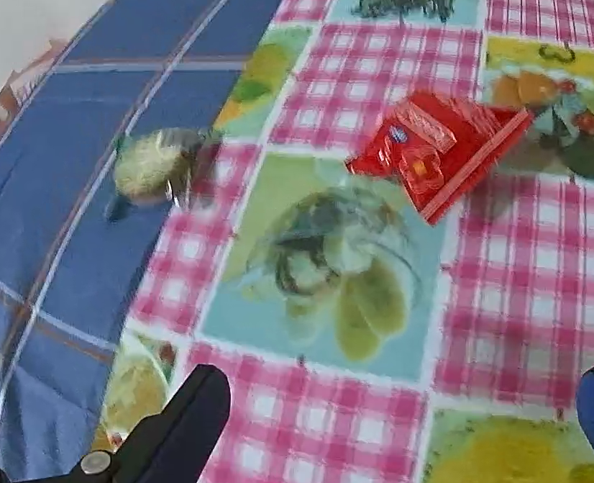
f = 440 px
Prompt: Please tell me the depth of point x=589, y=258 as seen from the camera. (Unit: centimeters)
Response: Roughly 18.7 cm from the viewpoint.

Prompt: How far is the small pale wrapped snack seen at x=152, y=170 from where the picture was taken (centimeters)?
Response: I'd say 26.1 cm.

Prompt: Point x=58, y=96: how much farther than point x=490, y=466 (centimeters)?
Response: Around 22.8 cm deeper.

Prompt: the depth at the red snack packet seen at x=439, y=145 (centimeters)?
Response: 18.7 cm from the camera.

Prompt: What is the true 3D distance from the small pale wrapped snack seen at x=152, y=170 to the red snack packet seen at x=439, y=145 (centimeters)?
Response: 17.1 cm

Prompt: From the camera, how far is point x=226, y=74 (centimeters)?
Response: 31.9 cm.

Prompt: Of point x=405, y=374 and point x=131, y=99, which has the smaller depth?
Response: The nearer one is point x=405, y=374.

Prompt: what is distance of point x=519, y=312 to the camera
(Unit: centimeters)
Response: It's about 18.7 cm away.

